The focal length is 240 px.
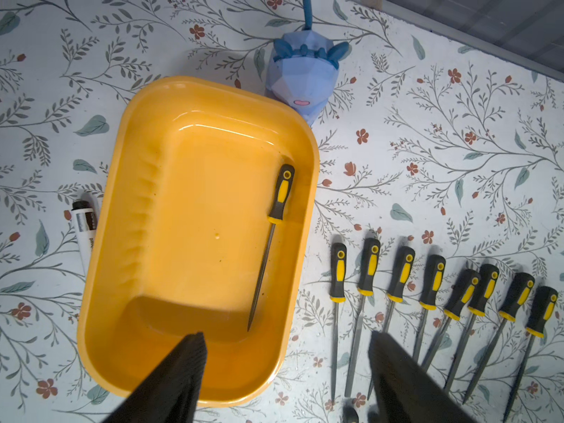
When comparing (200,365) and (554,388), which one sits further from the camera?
(554,388)

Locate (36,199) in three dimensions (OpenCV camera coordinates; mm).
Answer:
(-242, -11, 235)

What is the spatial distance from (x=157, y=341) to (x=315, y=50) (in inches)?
11.30

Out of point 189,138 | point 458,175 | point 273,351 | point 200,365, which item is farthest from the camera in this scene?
point 458,175

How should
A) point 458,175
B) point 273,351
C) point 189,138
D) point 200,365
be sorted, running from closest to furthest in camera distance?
point 200,365 → point 273,351 → point 189,138 → point 458,175

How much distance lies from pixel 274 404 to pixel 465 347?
0.245m

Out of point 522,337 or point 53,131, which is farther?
point 522,337

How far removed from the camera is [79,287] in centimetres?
23.9

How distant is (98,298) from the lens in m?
0.190

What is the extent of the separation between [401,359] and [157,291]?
243 mm

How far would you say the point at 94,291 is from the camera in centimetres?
18.3

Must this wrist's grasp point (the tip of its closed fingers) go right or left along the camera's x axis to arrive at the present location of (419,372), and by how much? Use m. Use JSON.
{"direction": "right", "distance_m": 0.039}

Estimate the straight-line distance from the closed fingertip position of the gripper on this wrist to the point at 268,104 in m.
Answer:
0.171

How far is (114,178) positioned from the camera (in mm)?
184

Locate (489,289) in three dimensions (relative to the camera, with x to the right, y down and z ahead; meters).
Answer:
(0.252, 0.088, 0.285)

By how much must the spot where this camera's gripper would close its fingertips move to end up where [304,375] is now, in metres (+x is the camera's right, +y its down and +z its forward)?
(0.025, 0.123, 0.173)

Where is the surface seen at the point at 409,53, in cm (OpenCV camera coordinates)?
(15.7, -18.1, 28.9)

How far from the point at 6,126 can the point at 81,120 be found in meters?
0.067

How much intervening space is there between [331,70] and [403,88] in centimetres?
15.8

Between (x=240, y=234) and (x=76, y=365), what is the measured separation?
0.201m

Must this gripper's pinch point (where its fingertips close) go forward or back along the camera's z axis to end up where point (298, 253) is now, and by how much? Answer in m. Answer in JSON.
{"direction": "forward", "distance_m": 0.110}

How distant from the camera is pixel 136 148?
20.3cm

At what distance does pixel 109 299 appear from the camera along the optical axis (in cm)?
20.3

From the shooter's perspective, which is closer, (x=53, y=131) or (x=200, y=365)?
(x=200, y=365)

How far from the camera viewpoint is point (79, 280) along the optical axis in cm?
23.9

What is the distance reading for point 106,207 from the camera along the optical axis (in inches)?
7.21

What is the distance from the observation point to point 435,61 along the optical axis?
294 mm
